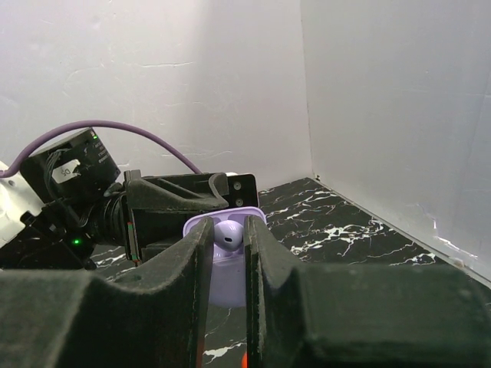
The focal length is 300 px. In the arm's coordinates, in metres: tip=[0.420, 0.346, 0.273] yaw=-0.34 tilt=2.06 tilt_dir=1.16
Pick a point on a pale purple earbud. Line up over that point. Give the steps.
Pale purple earbud: at (229, 231)
Going straight down, the gripper lands at: (231, 230)
Offset right in the picture ≈ -0.001 m
Offset up in the picture ≈ -0.003 m
Picture right, in the arm's axes = (cos(yaw), sin(yaw)) = (cos(-0.34), sin(-0.34)) = (0.943, -0.333)
Picture up, in the arm's axes = (-sin(yaw), cos(yaw)) = (0.333, 0.943)
Move = offset right × picture right + offset up × picture up = -0.001 × (0.943, -0.333) + (-0.003) × (0.333, 0.943) = (-0.002, -0.002) m
Goal = tip + move = (0.420, 0.346) + (-0.002, -0.002) = (0.418, 0.344) m
Length of the move = √((-0.002)² + (-0.002)²) = 0.003 m
Lined up before moving (within 0.02 m)? 0.003 < 0.02, so yes
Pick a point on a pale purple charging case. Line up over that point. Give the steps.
Pale purple charging case: at (227, 287)
Going straight down, the gripper lands at: (231, 230)
Offset right in the picture ≈ -0.006 m
Offset up in the picture ≈ -0.010 m
Picture right, in the arm's axes = (cos(yaw), sin(yaw)) = (cos(-0.34), sin(-0.34)) = (0.943, -0.333)
Picture up, in the arm's axes = (-sin(yaw), cos(yaw)) = (0.333, 0.943)
Move = offset right × picture right + offset up × picture up = -0.006 × (0.943, -0.333) + (-0.010) × (0.333, 0.943) = (-0.009, -0.007) m
Goal = tip + move = (0.420, 0.346) + (-0.009, -0.007) = (0.411, 0.339) m
Length of the move = √((-0.009)² + (-0.007)²) = 0.011 m
Lined up before moving (within 0.02 m)? 0.011 < 0.02, so yes
